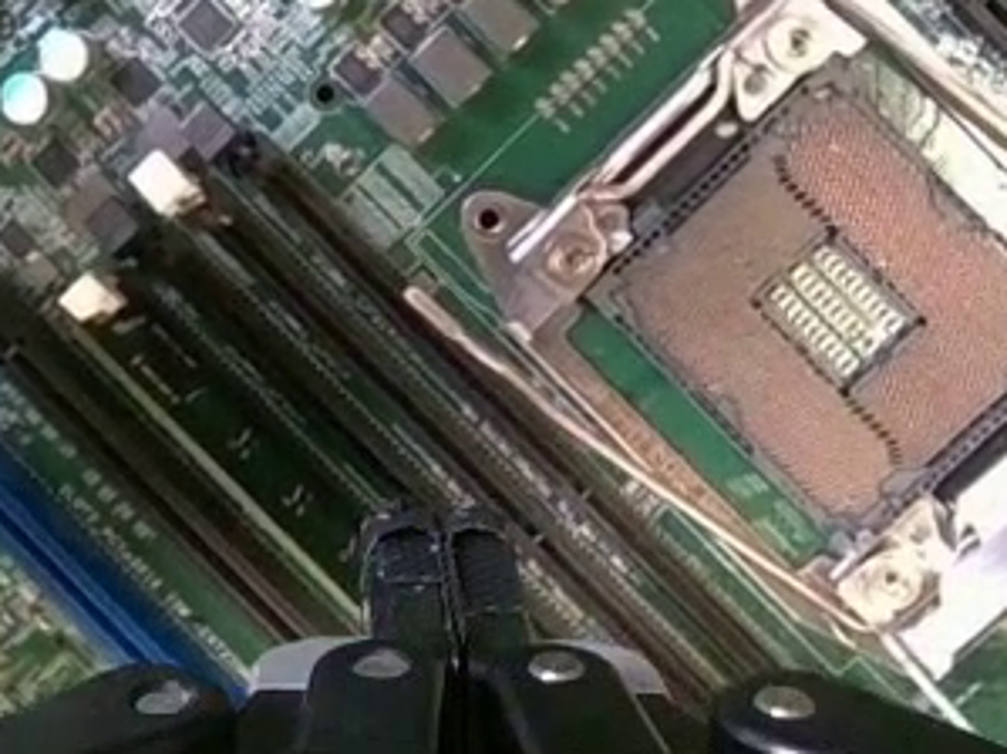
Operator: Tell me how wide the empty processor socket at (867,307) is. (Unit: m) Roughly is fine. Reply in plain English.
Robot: The breadth of the empty processor socket at (867,307) is about 0.06 m.
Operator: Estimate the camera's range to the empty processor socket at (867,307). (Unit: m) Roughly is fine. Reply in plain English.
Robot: The z-distance from the camera to the empty processor socket at (867,307) is 0.20 m.
